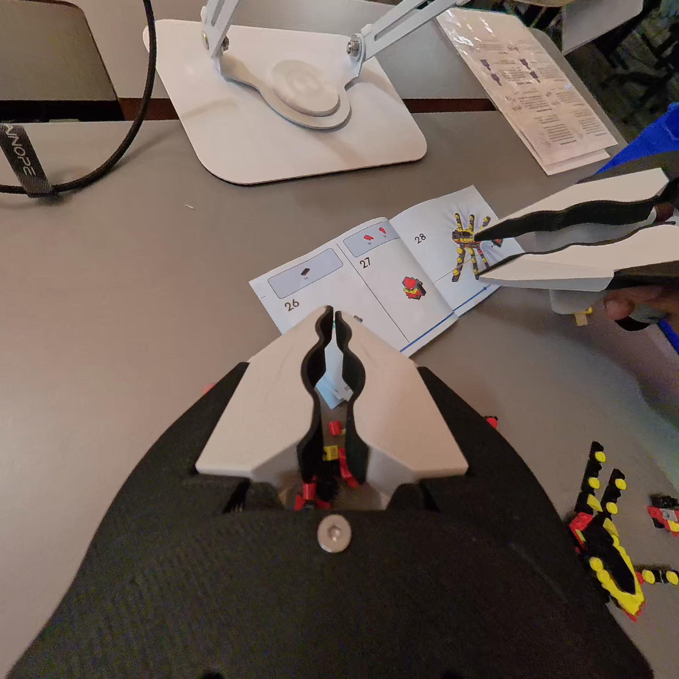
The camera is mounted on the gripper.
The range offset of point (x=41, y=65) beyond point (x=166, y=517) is 13.9cm.
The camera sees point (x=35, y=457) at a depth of 13.5cm.
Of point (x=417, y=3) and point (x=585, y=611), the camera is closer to point (x=585, y=611).
